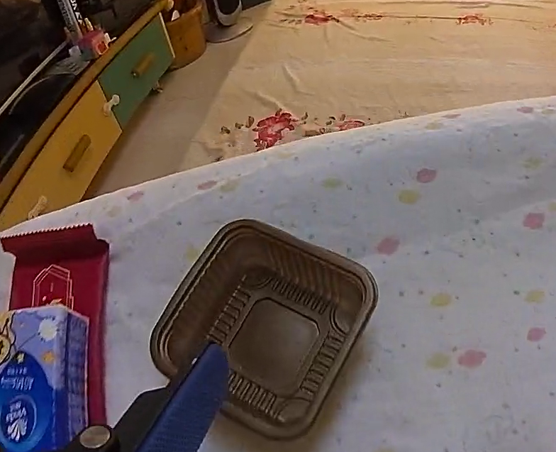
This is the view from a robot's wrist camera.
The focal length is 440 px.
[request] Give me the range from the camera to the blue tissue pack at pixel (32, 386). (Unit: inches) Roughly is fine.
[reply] I'd say 6 in.
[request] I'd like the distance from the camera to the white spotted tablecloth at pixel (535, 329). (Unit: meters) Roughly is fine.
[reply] Approximately 0.15 m.
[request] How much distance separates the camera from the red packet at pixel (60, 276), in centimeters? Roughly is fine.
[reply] Roughly 20 cm.
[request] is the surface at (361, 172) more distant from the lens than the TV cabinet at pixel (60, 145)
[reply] no
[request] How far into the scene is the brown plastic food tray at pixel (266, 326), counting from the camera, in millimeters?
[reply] The camera is 178 mm from the brown plastic food tray at pixel (266, 326).
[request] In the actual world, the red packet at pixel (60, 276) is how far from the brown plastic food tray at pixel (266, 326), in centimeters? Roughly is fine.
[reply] Around 11 cm.
